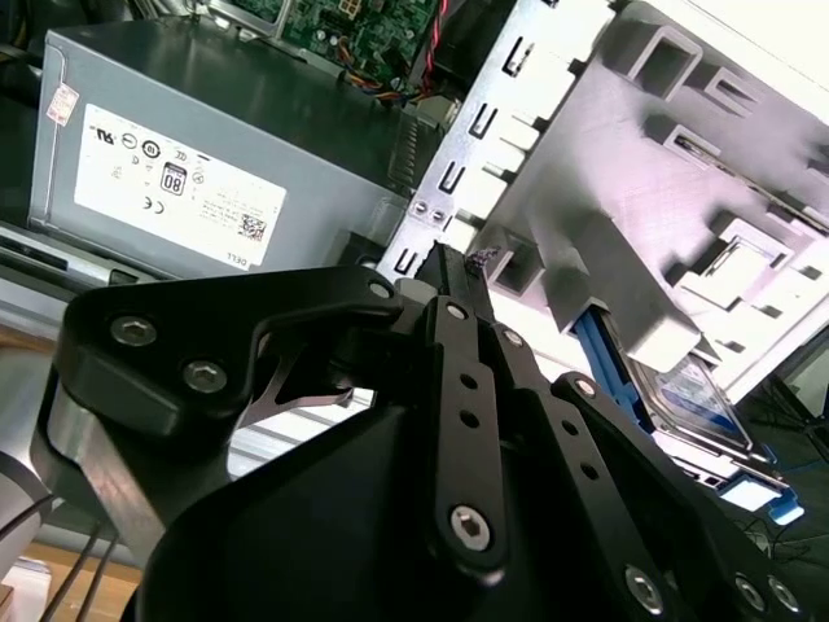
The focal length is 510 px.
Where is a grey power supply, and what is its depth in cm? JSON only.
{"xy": [200, 154], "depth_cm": 19.4}
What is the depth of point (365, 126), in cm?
25.9
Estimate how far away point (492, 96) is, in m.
0.17
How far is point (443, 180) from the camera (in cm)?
18.2
